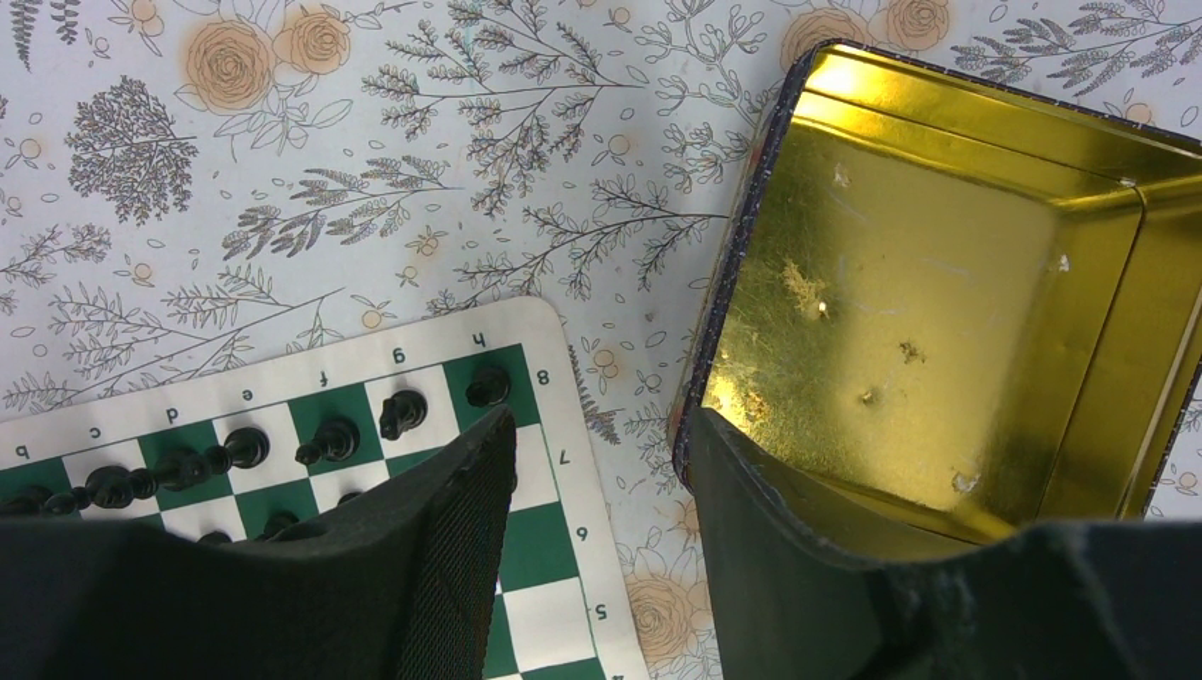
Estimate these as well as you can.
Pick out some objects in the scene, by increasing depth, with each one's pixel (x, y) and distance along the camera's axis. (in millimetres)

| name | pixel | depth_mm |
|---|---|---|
| black chess piece | [180, 469] | 251 |
| black chess piece | [143, 483] | 254 |
| black chess piece | [489, 386] | 258 |
| black chess piece | [111, 486] | 260 |
| black chess piece | [403, 411] | 262 |
| black chess piece | [77, 499] | 263 |
| gold metal tray | [963, 308] | 265 |
| black chess piece | [335, 439] | 268 |
| black chess piece | [244, 448] | 272 |
| green white chessboard | [562, 611] | 283 |

